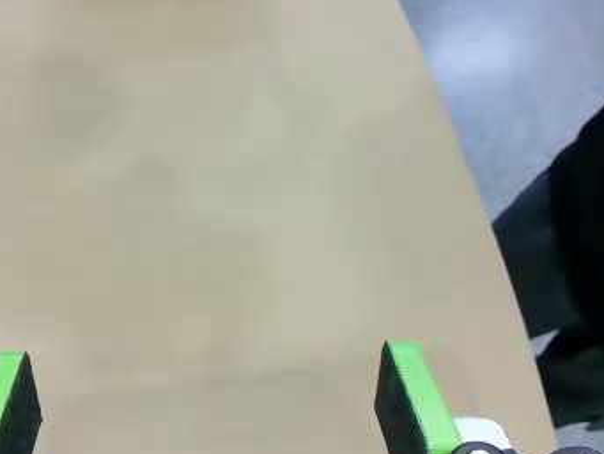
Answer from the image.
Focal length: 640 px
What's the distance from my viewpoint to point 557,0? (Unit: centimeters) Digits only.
205.7

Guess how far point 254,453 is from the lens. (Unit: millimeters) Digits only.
471

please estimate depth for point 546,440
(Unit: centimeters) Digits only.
49.1

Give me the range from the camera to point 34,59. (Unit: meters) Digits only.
0.620

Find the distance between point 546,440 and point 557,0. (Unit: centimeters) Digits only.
196.0

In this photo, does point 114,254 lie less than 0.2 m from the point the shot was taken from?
No.

